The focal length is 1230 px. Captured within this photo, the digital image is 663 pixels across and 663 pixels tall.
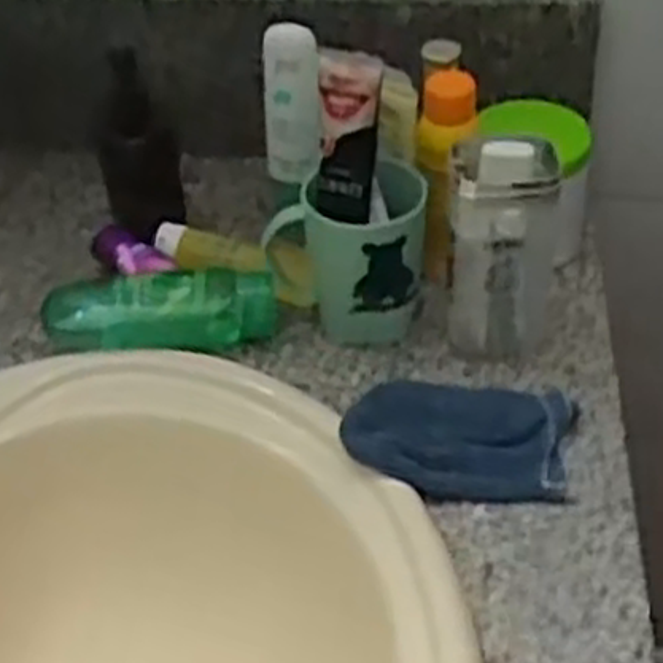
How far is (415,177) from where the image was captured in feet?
2.74

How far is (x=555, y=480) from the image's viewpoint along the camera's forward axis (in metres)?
0.76

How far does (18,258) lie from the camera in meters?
0.93

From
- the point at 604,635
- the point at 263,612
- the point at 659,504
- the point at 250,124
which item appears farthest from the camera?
the point at 659,504

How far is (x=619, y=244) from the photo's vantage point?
1.09 m

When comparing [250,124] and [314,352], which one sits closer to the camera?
[314,352]

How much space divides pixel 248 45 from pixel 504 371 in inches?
12.68

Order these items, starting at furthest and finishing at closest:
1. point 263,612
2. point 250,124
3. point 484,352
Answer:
point 250,124 > point 484,352 > point 263,612

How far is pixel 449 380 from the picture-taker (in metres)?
0.83

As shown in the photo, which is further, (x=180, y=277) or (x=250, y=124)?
(x=250, y=124)

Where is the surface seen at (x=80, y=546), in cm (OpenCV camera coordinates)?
(-15.1, 12.8, 75.1)

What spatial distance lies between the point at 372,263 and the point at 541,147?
0.13m

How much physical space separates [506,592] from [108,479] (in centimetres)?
25.3

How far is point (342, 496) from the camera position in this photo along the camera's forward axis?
75.4cm

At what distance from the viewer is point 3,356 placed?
33.71 inches

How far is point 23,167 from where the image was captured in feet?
3.24

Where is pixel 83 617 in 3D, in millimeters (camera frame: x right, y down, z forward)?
(-147, 169, 741)

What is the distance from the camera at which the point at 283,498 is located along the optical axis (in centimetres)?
76.3

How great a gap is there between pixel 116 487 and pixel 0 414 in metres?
0.09

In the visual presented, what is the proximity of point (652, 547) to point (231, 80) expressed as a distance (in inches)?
28.02

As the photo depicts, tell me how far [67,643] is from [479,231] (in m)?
0.35

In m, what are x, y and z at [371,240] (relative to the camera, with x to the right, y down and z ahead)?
(0.025, -0.058, 0.783)

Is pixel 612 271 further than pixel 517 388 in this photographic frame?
Yes
